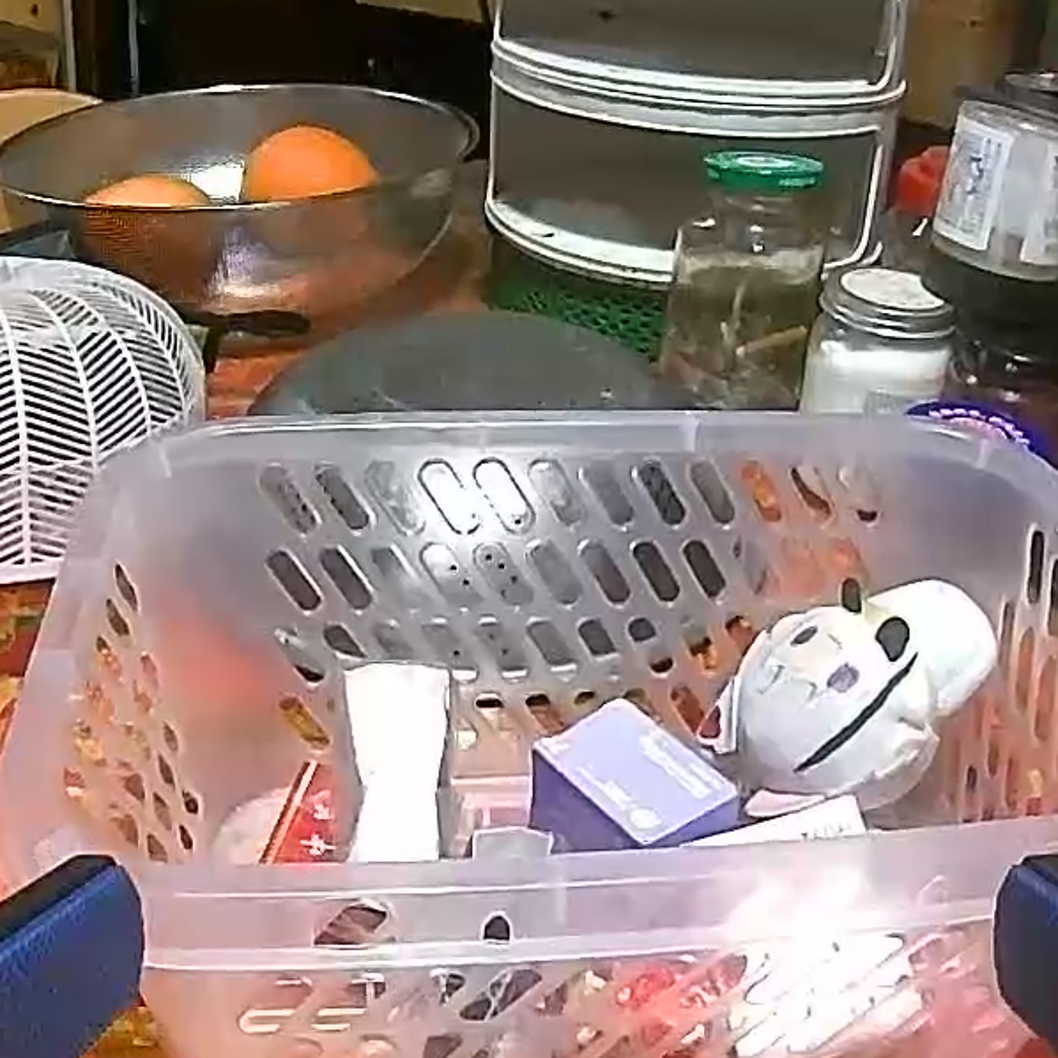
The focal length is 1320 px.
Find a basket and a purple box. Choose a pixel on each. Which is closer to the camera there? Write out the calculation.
Basket: pixel (581, 1000), depth ≈ 28.0 cm
Purple box: pixel (620, 784), depth ≈ 37.9 cm
Depths: 28.0 < 37.9
Answer: basket
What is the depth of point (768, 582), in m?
0.43
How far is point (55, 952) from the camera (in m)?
0.11
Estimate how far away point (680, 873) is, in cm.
24.4
